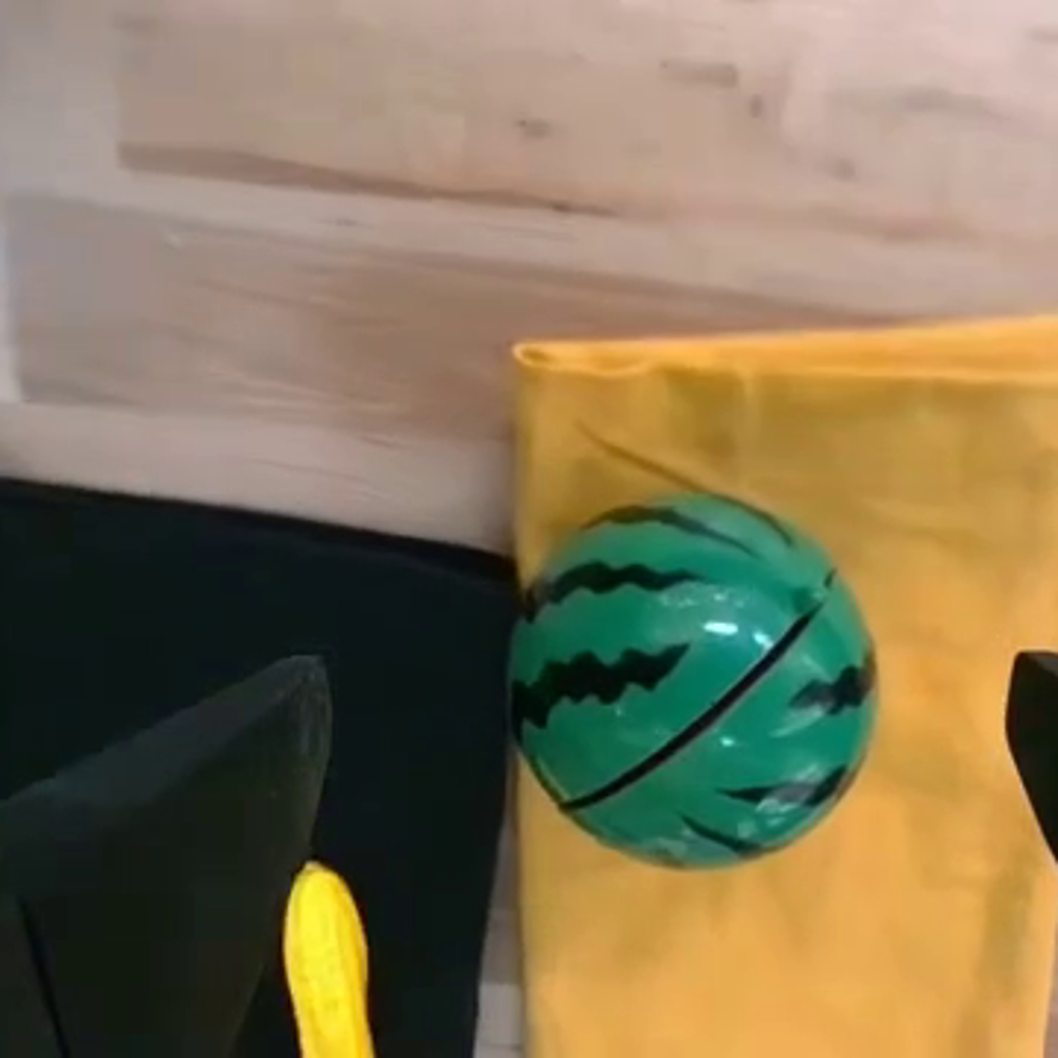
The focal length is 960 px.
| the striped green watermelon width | 5.6 centimetres |
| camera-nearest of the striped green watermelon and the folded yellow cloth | the striped green watermelon |
